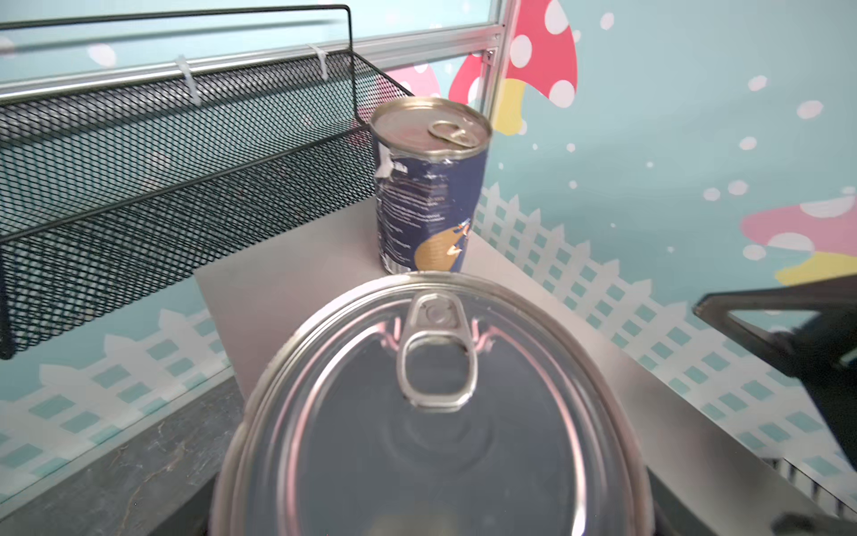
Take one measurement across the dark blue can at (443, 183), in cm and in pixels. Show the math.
True span ≈ 6.5 cm
Edges: (376, 186), (482, 182)
Apparent span = √((482 − 376)² + (186 − 182)²) = 106 px
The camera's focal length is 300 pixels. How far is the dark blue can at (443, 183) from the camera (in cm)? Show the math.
Depth = focal length × true span / apparent span = 300 × 6.5 / 106 = 18.4 cm
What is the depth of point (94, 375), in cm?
40.8
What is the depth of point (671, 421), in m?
0.181
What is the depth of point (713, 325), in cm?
17.3
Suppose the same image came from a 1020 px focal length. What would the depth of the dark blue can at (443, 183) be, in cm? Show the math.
Depth = focal length × true span / apparent span = 1020 × 6.5 / 106 = 62.5 cm
